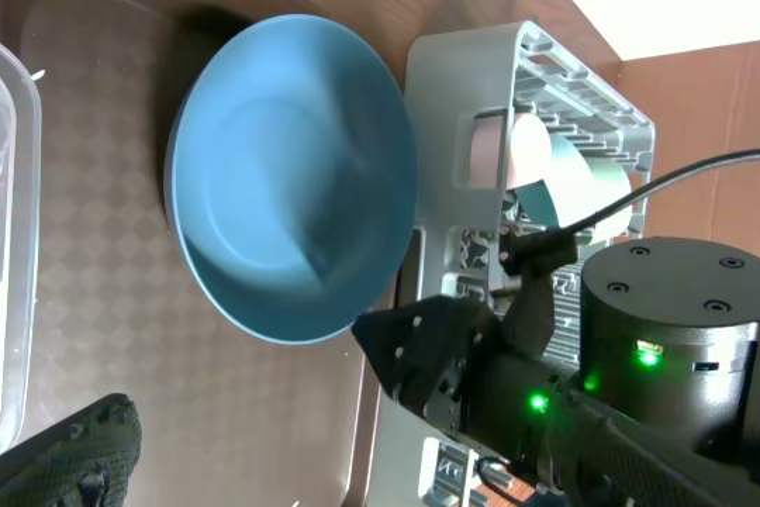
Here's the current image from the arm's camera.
the light-blue bowl located at <290, 178> lateral offset - left 3.5 centimeters
tool tip to the light-blue bowl located at <290, 178> along axis - 25.3 centimeters
